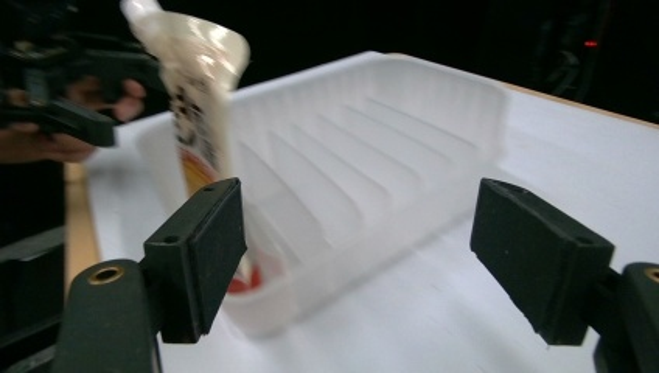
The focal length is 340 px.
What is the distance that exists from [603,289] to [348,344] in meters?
0.149

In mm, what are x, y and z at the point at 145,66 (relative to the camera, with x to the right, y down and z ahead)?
(-165, -108, 301)

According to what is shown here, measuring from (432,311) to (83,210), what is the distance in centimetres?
34.6

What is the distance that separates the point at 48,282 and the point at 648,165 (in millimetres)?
559

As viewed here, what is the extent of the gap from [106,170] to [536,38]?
1.594 metres

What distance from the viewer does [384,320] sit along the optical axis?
200 mm

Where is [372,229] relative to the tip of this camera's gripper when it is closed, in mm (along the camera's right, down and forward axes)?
(16, 18, 80)

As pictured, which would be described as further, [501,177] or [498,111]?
[501,177]

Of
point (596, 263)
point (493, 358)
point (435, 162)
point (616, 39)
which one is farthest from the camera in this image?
point (616, 39)

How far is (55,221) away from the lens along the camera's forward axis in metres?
1.251

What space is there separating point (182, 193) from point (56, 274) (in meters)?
0.201

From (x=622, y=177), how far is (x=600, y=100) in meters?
1.538

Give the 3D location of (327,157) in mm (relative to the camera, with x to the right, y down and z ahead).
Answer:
(-1, -22, 262)

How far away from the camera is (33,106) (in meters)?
0.217

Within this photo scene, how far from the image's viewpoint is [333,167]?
0.833 feet

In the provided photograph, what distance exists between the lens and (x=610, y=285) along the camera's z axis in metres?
0.068

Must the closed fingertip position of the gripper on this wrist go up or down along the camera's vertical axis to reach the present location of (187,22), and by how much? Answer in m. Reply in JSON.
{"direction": "up", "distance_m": 0.077}

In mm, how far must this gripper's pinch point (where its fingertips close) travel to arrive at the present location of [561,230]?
58

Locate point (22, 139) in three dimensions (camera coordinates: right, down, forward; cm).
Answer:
(-26.5, -4.1, 29.0)

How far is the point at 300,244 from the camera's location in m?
0.247

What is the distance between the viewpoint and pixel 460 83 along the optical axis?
26.3 centimetres

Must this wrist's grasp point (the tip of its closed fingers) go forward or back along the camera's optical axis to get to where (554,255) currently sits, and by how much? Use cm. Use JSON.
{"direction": "back", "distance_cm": 4.1}

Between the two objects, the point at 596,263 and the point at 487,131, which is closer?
the point at 596,263

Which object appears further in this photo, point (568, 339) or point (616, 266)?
point (616, 266)

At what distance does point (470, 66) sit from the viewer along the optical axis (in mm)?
1326

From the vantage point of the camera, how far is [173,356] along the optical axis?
194mm

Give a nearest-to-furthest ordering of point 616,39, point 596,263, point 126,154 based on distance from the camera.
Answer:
point 596,263 < point 126,154 < point 616,39
